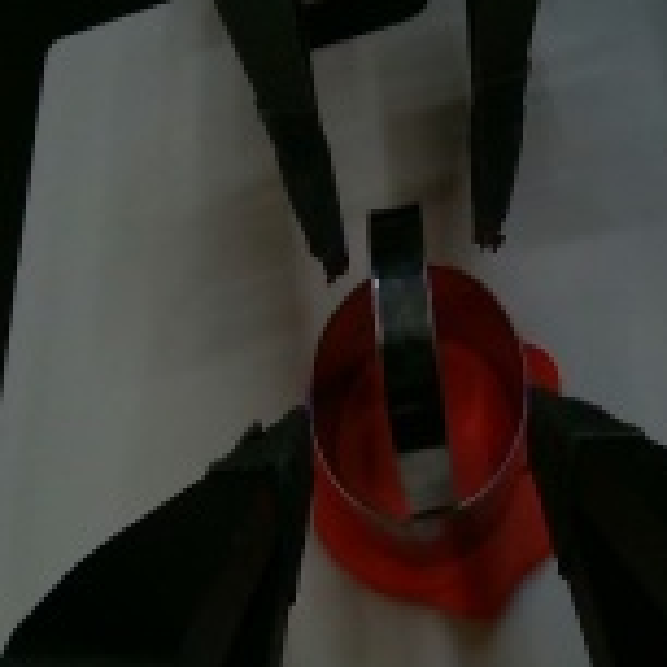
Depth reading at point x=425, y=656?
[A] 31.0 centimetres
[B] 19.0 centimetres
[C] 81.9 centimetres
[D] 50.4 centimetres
B

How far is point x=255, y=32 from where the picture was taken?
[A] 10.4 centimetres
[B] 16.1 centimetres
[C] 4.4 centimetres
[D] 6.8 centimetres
B

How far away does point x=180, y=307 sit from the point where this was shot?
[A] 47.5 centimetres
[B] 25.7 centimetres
B

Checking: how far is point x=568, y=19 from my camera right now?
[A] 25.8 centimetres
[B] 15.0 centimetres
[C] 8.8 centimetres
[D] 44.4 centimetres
A

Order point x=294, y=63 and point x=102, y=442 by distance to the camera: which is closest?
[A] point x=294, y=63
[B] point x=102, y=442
A

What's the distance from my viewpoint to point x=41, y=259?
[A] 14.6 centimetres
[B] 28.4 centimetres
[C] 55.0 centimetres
B

